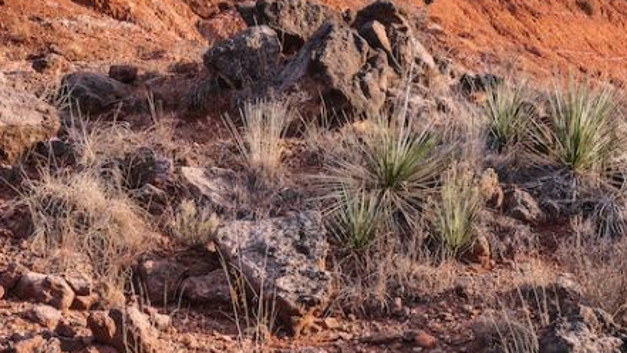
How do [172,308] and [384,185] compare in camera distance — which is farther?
[384,185]

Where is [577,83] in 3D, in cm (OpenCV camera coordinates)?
(206, -72, 670)

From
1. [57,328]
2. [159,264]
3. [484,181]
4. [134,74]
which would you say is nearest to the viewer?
[57,328]

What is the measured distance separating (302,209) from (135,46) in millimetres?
7925

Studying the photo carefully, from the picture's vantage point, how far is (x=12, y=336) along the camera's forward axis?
361cm

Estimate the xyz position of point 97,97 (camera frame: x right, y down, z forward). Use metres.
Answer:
(-1.75, -0.64, 7.10)

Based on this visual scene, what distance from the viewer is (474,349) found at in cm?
388

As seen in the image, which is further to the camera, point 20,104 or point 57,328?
point 20,104

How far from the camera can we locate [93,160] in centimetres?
539

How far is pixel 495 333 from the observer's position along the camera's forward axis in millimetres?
3882

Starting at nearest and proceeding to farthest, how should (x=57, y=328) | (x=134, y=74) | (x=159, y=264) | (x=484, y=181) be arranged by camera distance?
1. (x=57, y=328)
2. (x=159, y=264)
3. (x=484, y=181)
4. (x=134, y=74)

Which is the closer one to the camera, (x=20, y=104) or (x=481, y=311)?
(x=481, y=311)

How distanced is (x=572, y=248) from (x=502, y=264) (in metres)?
0.39

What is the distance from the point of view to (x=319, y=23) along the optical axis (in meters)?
8.15

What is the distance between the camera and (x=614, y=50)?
31.8 meters

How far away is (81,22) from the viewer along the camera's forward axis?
44.7ft

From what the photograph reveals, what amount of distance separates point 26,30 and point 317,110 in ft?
22.6

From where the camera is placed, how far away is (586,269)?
14.7ft

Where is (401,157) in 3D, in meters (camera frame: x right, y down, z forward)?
(0.53, -0.11, 5.20)

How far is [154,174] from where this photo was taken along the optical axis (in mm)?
5343

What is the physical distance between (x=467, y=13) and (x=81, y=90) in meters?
22.3

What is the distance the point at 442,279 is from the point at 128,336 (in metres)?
1.64

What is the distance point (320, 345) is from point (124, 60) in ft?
20.8
